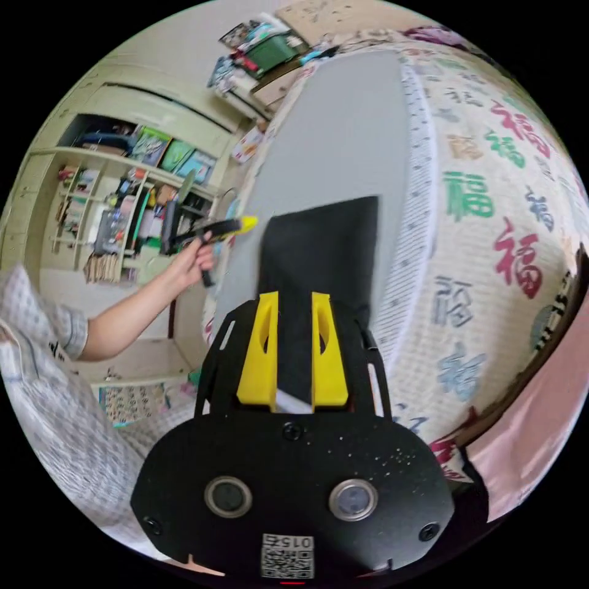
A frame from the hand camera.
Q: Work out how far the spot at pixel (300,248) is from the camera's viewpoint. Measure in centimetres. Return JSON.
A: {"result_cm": 43.7}
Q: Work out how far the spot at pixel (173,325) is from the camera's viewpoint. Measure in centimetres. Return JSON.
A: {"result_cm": 286.6}
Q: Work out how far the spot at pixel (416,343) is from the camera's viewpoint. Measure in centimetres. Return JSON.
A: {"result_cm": 28.8}
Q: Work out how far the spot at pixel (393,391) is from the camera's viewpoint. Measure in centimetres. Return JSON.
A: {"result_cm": 30.8}
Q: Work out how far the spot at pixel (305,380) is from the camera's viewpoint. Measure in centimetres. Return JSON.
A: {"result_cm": 40.3}
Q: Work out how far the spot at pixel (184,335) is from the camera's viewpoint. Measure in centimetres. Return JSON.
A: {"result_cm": 248.5}
